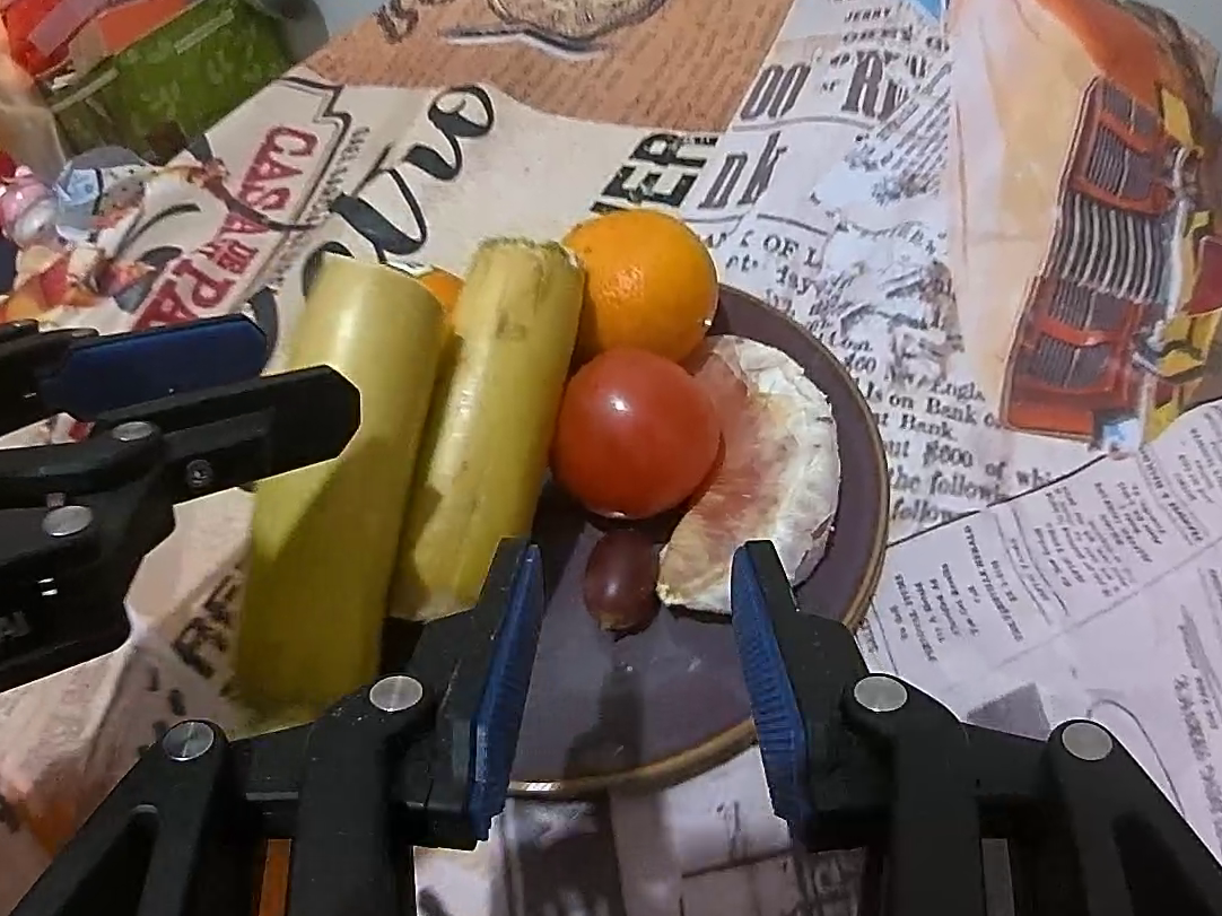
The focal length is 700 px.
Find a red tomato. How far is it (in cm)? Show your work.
Location: (635, 447)
Endpoints: (622, 516), (654, 353)
Size in the image = √((654 − 622)² + (516 − 353)²) = 166 px
Physical size ≈ 4.5 cm
Depth = focal length × physical size ÷ size in the image = 700 × 4.5 ÷ 166 = 19.0 cm
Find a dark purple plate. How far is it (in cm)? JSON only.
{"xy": [647, 708], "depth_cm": 15.9}
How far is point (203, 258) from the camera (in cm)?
33.3
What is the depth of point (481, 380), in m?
0.17
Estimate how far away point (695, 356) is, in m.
0.24
